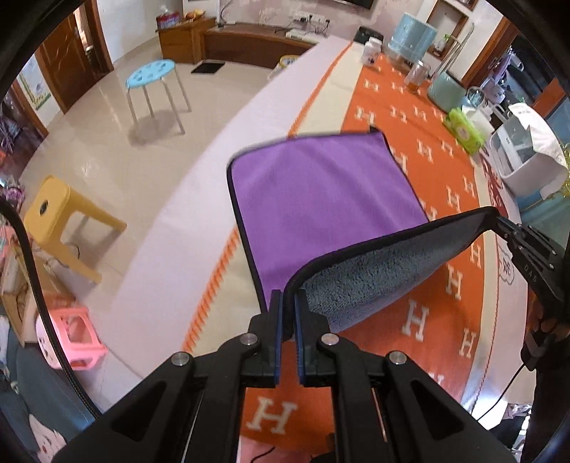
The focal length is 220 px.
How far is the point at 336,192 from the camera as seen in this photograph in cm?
28.4

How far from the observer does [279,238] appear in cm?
25.3

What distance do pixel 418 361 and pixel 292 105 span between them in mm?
462

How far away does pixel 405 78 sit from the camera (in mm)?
454

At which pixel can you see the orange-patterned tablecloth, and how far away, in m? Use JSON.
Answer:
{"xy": [445, 178], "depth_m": 0.350}

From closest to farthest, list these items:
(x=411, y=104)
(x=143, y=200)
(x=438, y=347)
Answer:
(x=438, y=347) < (x=411, y=104) < (x=143, y=200)

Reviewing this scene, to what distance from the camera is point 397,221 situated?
11.23 inches

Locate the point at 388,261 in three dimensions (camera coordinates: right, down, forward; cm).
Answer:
(7.3, 1.4, 13.9)

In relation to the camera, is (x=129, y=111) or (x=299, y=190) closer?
(x=299, y=190)

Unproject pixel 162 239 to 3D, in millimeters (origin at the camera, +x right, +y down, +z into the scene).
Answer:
(-147, -2, 238)

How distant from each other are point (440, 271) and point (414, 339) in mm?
117

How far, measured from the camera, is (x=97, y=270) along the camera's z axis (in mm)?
864

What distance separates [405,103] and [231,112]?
4.077ft

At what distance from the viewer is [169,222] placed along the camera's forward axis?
0.247m

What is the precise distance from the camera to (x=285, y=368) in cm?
20.9

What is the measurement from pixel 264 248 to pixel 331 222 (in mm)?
90

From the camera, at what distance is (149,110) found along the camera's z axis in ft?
3.880

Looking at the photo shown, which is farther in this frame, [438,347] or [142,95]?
[142,95]

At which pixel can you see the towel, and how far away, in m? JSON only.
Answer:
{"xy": [321, 199], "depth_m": 0.277}
